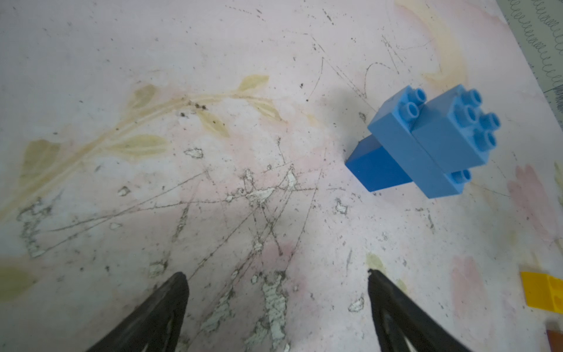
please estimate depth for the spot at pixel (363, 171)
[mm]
~155mm
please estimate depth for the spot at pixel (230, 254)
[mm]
~116mm
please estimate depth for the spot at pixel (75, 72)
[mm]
~112mm
